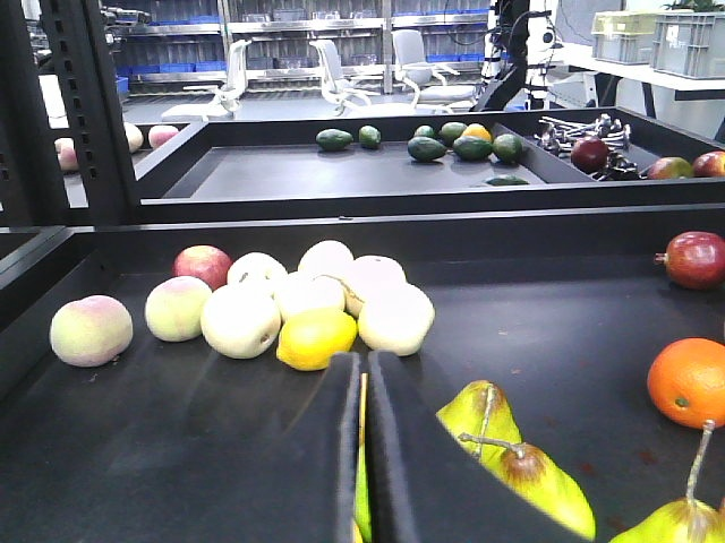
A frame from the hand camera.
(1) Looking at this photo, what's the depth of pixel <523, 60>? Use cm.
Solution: 240.1 cm
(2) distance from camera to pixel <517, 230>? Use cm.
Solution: 84.1 cm
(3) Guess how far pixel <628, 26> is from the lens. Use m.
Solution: 2.581 m
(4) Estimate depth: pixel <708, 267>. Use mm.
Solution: 704 mm
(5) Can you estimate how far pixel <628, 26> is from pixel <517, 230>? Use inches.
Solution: 88.2 in
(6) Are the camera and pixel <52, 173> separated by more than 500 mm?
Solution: Yes
